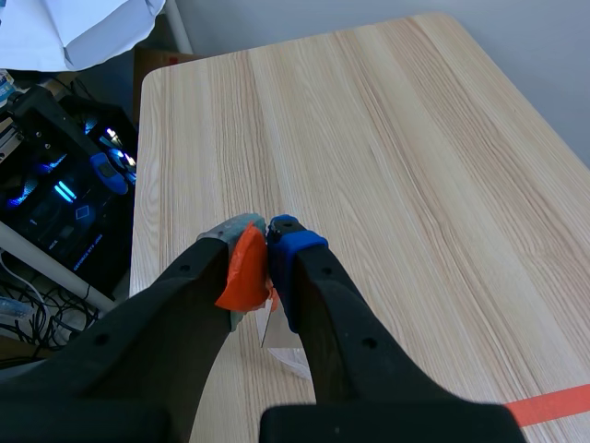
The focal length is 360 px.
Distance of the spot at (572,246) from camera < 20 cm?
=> No
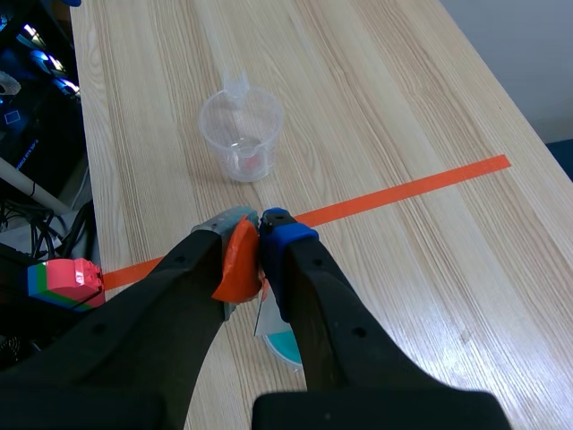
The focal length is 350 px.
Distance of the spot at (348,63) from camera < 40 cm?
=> No
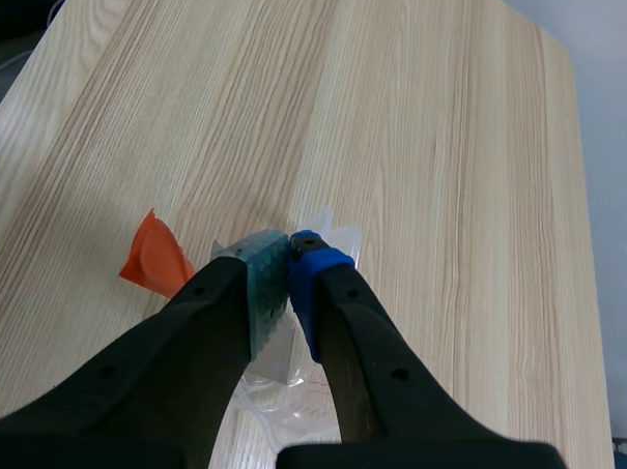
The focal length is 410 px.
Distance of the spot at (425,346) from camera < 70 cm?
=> Yes
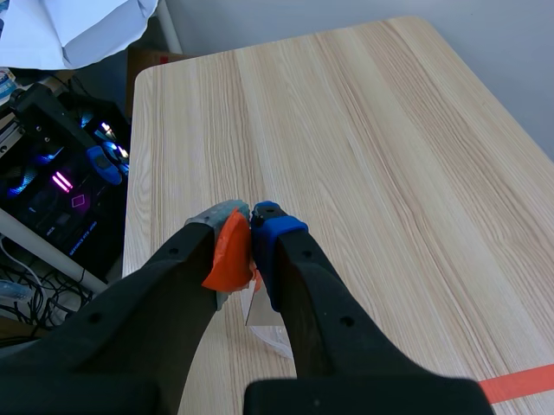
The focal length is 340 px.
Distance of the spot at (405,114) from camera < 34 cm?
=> No
